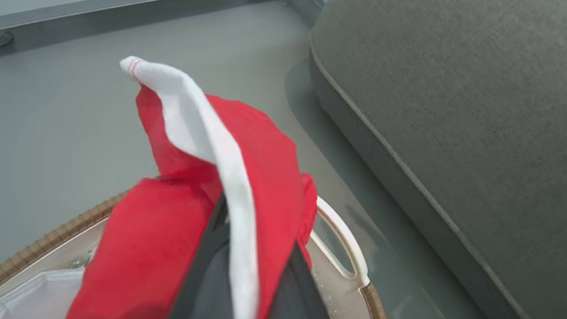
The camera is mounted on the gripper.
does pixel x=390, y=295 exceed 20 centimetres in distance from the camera Yes.
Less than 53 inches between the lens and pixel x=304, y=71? Yes.
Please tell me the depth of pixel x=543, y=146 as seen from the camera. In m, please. 0.288
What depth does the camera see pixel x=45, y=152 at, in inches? 14.3
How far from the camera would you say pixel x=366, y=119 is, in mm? 420
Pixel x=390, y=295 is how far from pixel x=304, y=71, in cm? 40.6
